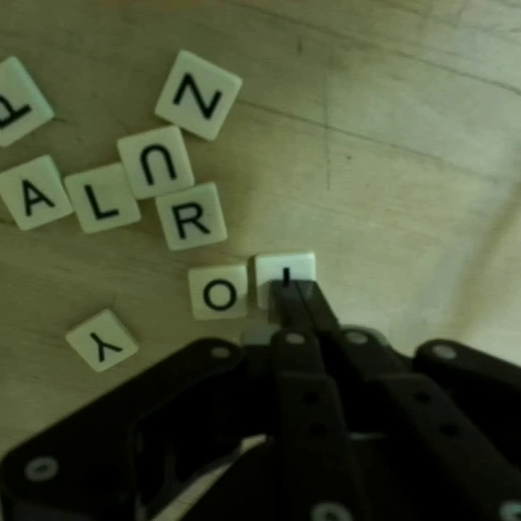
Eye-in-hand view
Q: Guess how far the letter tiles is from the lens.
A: 159 mm
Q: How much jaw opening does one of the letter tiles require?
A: 18 mm
